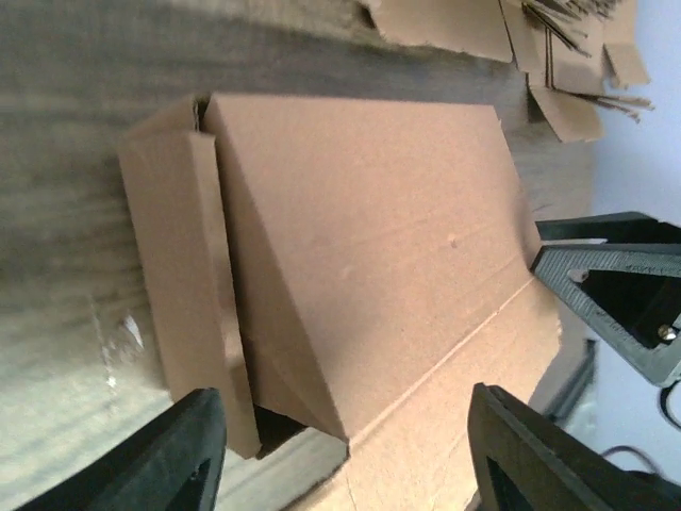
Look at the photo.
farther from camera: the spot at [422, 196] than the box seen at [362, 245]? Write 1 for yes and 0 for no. 1
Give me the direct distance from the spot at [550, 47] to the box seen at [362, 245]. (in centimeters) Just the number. 39.9
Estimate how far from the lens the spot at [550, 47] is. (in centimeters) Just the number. 40.1
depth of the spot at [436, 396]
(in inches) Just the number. 4.9
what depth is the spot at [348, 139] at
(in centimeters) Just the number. 12.8
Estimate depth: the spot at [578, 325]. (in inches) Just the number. 22.9
